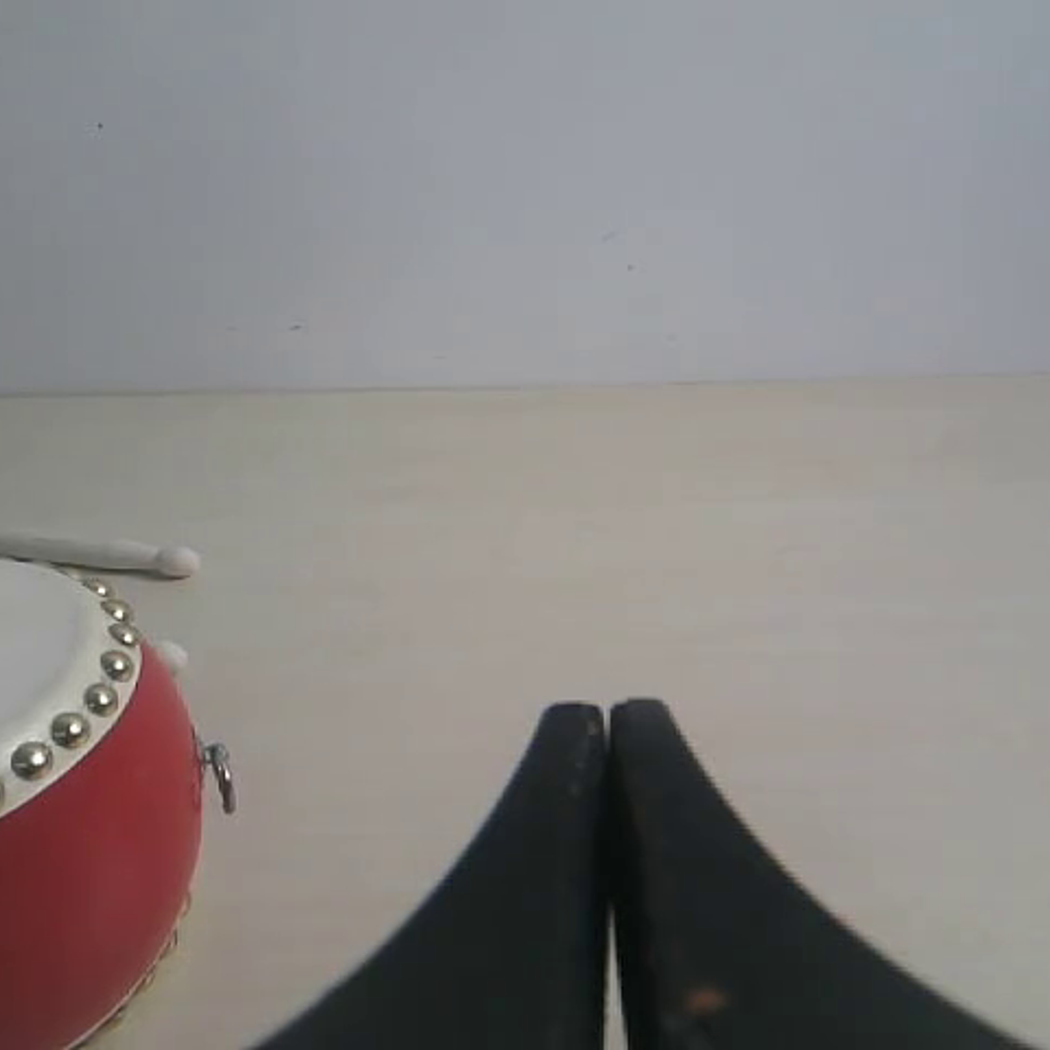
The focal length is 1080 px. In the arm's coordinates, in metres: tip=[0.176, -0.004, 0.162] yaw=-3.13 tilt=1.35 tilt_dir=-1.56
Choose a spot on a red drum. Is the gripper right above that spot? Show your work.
Red drum: at (51, 760)
Going straight down, the gripper lands: below the image
Error right in the image ≈ -0.128 m
Error up in the image ≈ 0.103 m
Image right, in the arm's axes = (cos(yaw), sin(yaw)) = (cos(-3.13), sin(-3.13)) = (-1.000, -0.012)
Image up, in the arm's axes = (-sin(yaw), cos(yaw)) = (0.012, -1.000)
Move = error right × image right + error up × image up = -0.128 × (-1.000, -0.012) + 0.103 × (0.012, -1.000) = (0.129, -0.101) m
Target = tip + move = (0.176, -0.004) + (0.129, -0.101) = (0.305, -0.105) m
Length of the move = √(0.129² + (-0.101)²) = 0.164 m
Lined up (within 0.02 m)? 0.164 ≥ 0.02, so no
